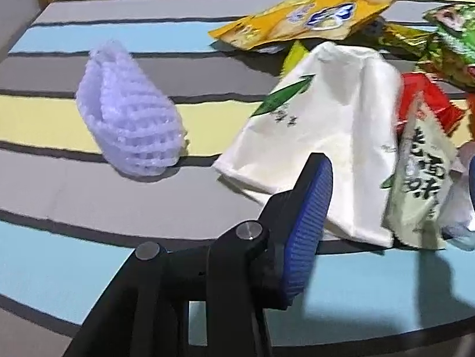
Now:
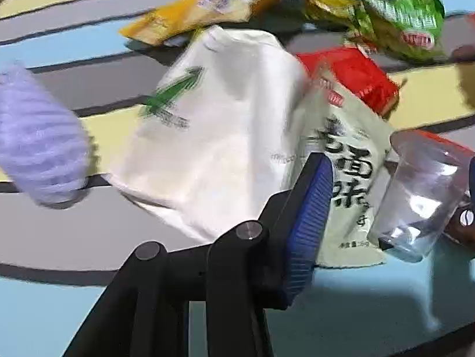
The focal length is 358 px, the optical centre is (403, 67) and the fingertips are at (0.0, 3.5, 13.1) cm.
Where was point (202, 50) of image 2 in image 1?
[314, 60]
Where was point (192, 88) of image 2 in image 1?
[302, 92]
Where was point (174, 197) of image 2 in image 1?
[278, 184]
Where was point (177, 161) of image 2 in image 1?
[285, 153]
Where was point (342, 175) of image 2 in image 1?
[422, 173]
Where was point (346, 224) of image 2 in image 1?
[420, 213]
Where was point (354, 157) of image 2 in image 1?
[431, 162]
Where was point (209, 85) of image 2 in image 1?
[317, 90]
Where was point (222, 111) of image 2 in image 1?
[329, 113]
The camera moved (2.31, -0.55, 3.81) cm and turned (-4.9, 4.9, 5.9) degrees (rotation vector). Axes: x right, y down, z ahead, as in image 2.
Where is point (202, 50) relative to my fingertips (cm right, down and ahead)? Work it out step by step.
Same point in image 1: (314, 60)
Lens distortion: too large to triangulate
Depth ≈ 12.9 cm
Right of the camera ≈ -8.2 cm
Down from the camera ≈ -0.7 cm
Offset = (right, down, depth) − fingertips = (-8.2, -0.7, 12.9) − (0.0, 3.5, 13.1) = (-8.2, -4.2, -0.2) cm
Is that point where the fingertips would close? no
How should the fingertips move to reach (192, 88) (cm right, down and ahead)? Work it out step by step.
Same point in image 1: (302, 92)
Lens distortion: too large to triangulate
Depth ≈ 12.6 cm
Right of the camera ≈ -8.5 cm
Down from the camera ≈ 0.9 cm
Offset = (right, down, depth) − fingertips = (-8.5, 0.9, 12.6) − (0.0, 3.5, 13.1) = (-8.5, -2.6, -0.5) cm
Is that point where the fingertips would close? no
